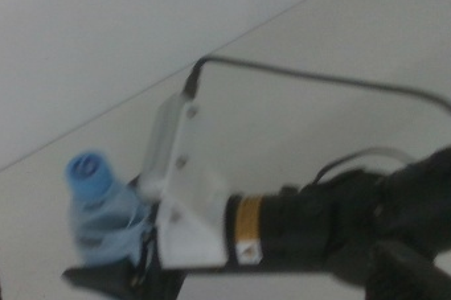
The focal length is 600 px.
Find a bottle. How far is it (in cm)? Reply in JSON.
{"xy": [109, 212], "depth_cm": 41.6}
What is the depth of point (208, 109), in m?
0.71
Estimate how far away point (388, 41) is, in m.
0.75
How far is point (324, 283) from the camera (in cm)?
53.1
